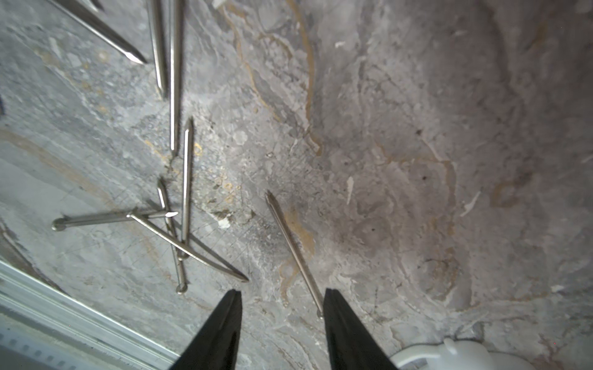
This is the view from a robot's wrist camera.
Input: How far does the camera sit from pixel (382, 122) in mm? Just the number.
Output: 81
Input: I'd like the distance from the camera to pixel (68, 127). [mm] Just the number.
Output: 92
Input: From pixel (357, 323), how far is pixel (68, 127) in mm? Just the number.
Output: 141
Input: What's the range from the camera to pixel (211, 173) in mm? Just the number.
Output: 97
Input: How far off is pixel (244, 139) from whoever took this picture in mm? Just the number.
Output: 88
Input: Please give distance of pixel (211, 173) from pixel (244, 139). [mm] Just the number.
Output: 23
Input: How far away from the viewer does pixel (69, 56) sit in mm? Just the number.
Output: 79
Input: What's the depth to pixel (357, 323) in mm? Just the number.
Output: 72
